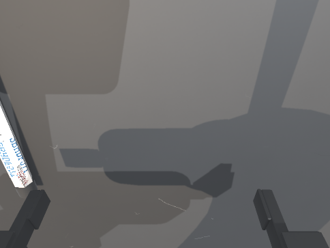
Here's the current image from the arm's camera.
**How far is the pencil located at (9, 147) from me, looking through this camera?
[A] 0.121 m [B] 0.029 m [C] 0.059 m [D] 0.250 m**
[A]

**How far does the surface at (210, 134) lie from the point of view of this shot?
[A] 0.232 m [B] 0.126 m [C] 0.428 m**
[B]

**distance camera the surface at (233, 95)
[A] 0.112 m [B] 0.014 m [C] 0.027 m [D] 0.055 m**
[A]

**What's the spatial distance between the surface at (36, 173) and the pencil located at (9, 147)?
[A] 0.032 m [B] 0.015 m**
[A]

